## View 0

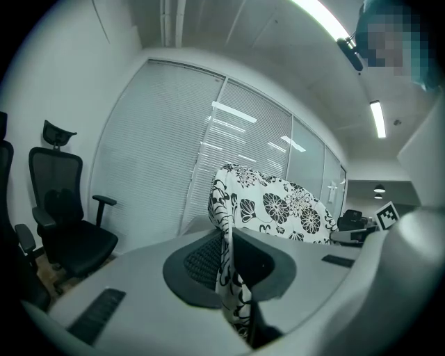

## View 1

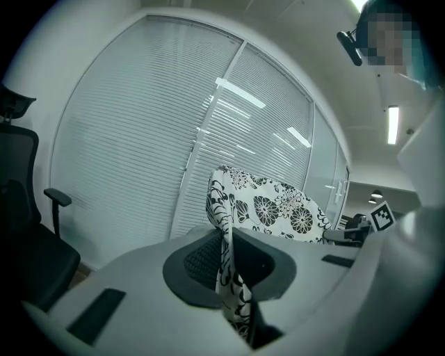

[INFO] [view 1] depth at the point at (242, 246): 76 mm.
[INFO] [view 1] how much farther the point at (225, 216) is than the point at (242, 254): 26 mm.
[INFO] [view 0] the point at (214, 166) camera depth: 354 mm.
